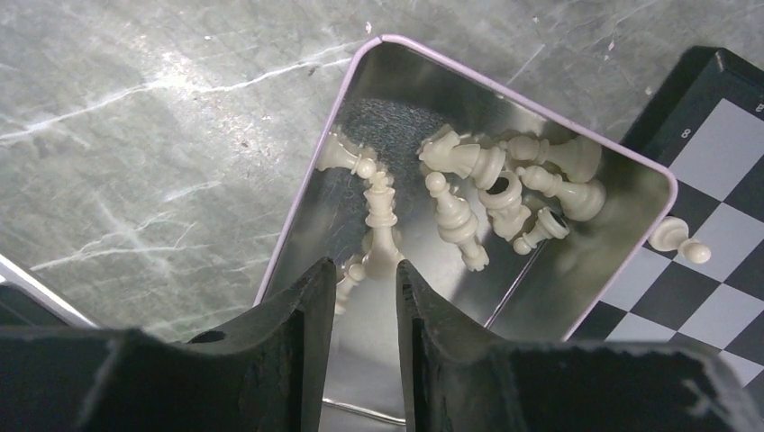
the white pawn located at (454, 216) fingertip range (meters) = 0.04
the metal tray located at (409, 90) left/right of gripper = right
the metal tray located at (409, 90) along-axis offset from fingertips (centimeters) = 6
